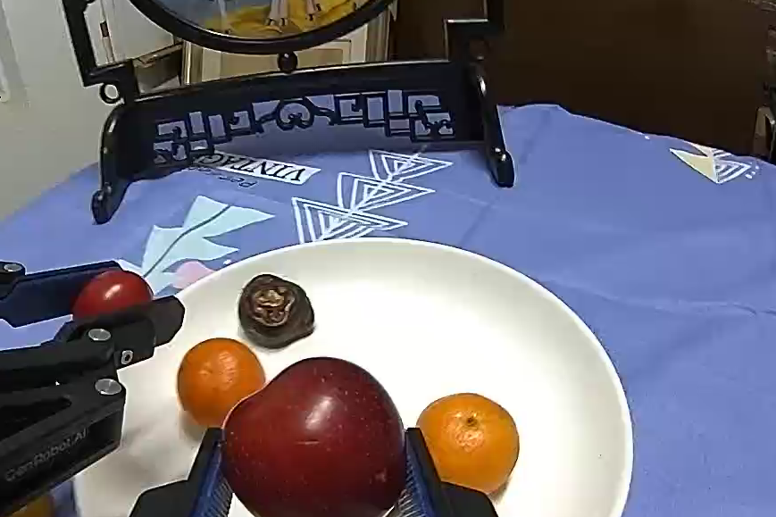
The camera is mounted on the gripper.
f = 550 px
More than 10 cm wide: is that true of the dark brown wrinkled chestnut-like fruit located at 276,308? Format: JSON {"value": false}
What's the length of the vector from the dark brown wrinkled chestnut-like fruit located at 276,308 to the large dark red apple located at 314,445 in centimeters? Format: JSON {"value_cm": 20.7}
